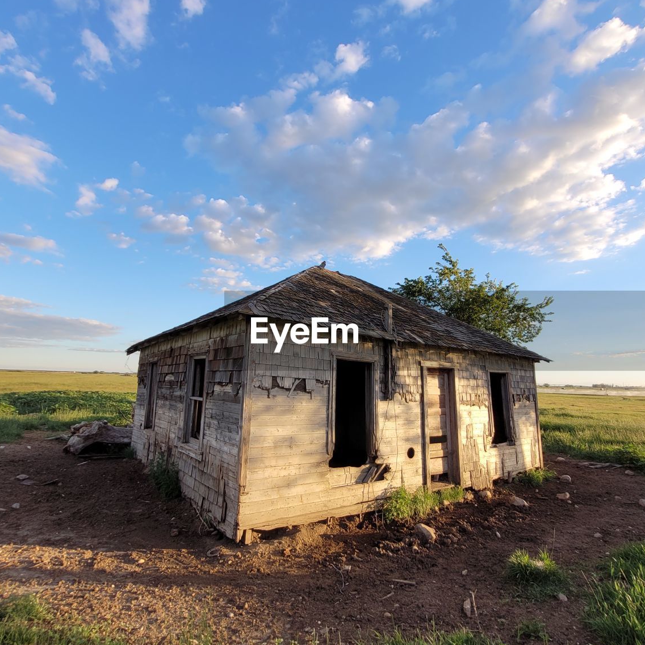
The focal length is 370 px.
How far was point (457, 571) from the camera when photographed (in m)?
5.13

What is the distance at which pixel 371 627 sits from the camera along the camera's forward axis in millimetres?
3793

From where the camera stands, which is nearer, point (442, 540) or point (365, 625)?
point (365, 625)

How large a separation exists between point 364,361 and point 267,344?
2.15 meters

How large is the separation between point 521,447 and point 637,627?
7923 mm

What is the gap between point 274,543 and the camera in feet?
18.5

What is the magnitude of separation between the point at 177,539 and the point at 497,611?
4.86 m

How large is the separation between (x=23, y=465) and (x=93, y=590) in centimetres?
755

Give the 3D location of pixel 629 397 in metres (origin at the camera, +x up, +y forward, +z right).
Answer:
(-13.27, 61.91, 53.31)

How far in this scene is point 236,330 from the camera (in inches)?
250

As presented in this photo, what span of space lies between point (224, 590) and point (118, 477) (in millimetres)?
6151

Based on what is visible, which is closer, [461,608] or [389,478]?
[461,608]

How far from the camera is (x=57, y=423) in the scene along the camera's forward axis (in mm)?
16016

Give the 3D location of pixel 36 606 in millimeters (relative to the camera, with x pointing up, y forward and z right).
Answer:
(-2852, 3700, -2854)

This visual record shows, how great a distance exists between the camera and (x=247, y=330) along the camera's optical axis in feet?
19.7

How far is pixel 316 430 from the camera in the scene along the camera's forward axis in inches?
254

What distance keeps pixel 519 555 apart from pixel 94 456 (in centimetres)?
1127

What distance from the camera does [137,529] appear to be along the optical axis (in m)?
6.52

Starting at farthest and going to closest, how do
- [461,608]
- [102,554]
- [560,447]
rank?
[560,447] → [102,554] → [461,608]

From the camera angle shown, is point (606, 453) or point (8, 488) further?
point (606, 453)

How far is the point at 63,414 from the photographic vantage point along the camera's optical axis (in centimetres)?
1837

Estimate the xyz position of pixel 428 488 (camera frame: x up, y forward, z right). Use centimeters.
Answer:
(-361, 781, 230)

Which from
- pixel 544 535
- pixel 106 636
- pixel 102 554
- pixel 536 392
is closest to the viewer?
pixel 106 636
